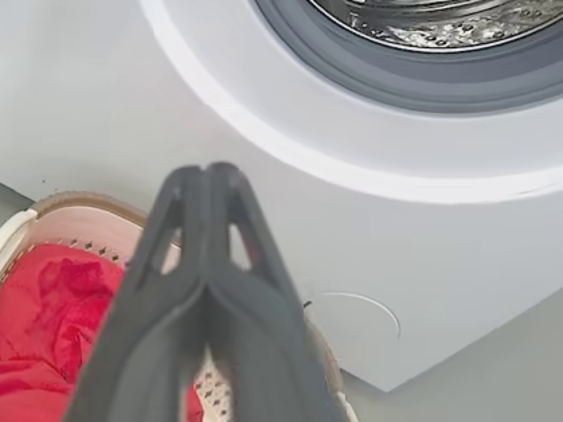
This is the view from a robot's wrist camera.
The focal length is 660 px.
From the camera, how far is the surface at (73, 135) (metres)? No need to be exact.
The camera is 0.58m from the surface at (73, 135).
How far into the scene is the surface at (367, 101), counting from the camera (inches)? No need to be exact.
It's roughly 21in from the lens.
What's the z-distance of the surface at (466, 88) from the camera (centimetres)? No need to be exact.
53cm, roughly.
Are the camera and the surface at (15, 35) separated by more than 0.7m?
no
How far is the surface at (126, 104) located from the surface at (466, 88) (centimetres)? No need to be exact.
They're about 28cm apart.
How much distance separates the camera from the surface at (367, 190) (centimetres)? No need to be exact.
Depth: 58cm.
